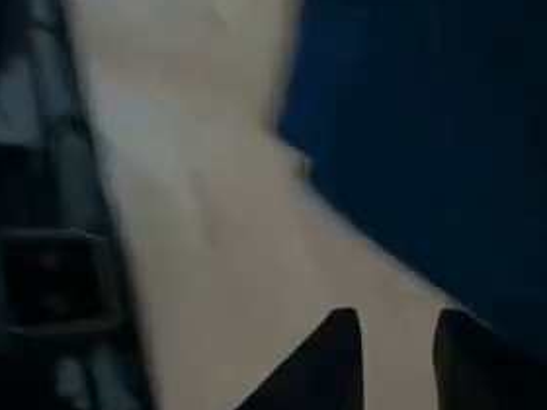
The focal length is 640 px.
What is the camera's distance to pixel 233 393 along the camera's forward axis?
0.225 metres

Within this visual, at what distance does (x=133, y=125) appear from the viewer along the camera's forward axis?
0.292 m

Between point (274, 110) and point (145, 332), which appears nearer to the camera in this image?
point (274, 110)

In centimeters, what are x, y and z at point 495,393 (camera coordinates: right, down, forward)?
(2.8, 2.4, 7.8)

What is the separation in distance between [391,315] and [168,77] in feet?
0.491

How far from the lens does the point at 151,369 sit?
0.269 metres

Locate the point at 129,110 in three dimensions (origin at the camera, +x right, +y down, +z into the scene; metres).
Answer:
(-0.064, -0.043, 0.296)

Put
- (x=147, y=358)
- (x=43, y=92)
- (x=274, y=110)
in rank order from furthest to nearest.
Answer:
(x=43, y=92) → (x=147, y=358) → (x=274, y=110)

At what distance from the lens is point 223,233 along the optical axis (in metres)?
0.235

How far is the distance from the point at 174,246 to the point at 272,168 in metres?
0.066

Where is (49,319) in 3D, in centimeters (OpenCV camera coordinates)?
(-8.5, 4.4, 25.3)

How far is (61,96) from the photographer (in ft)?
1.129

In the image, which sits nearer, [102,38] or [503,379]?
[503,379]

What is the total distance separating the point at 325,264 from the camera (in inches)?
7.57

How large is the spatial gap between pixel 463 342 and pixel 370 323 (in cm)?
8.6

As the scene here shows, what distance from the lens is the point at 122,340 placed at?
0.892 ft

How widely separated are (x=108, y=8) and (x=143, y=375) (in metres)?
0.175

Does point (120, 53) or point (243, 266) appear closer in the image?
point (243, 266)

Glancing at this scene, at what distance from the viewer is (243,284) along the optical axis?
0.223 metres

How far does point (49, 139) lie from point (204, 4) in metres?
0.126

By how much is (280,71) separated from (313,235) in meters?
0.057

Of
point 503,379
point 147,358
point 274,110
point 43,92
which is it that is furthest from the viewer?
point 43,92

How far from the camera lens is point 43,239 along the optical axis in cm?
27.0
